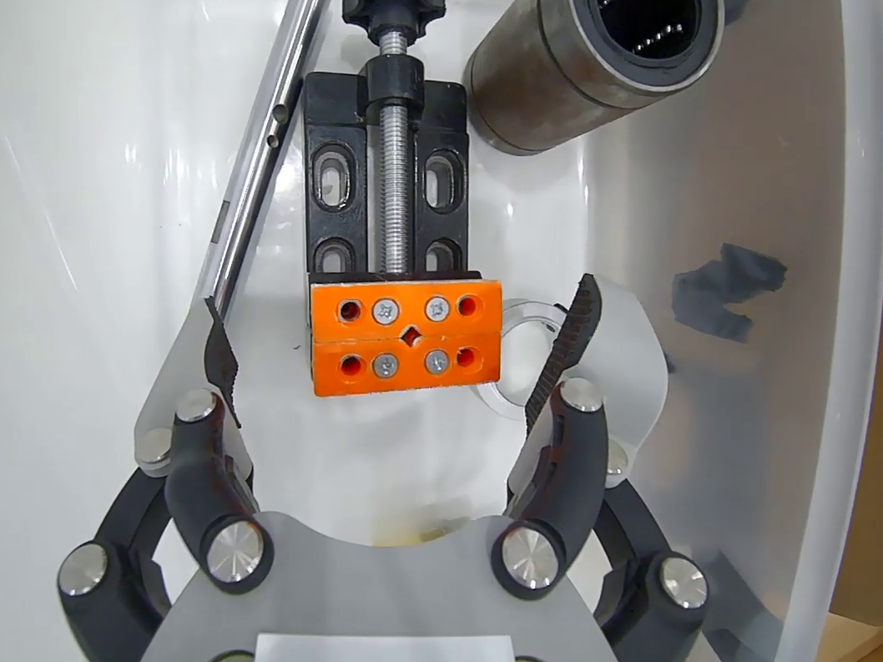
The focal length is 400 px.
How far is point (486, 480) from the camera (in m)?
0.180
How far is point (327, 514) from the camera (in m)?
0.169
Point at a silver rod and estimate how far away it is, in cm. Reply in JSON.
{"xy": [298, 34], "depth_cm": 14.8}
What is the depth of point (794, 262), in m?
0.101
